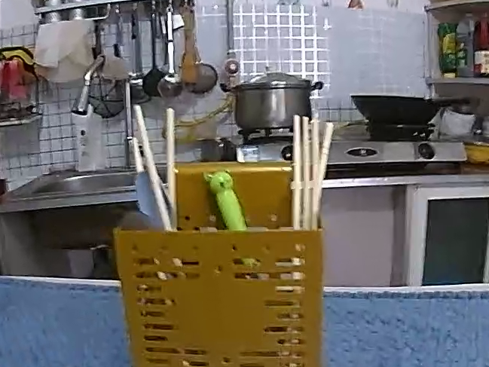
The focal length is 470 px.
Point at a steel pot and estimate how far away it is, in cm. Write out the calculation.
Pixel: (272, 102)
Edges: (233, 111), (312, 94)
Apparent size = √((312 − 233)² + (111 − 94)²) = 81 px
Real size ≈ 24.6 cm
Distance = focal length × real size / apparent size = 470 × 24.6 / 81 = 142.7 cm
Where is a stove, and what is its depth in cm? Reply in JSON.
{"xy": [357, 152], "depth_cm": 130.5}
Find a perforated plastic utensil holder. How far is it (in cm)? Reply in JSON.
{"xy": [222, 309], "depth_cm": 33.7}
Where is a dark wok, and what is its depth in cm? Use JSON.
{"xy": [393, 108], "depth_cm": 141.7}
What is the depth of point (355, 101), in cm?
149.8
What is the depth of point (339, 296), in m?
0.519
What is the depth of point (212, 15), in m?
1.586
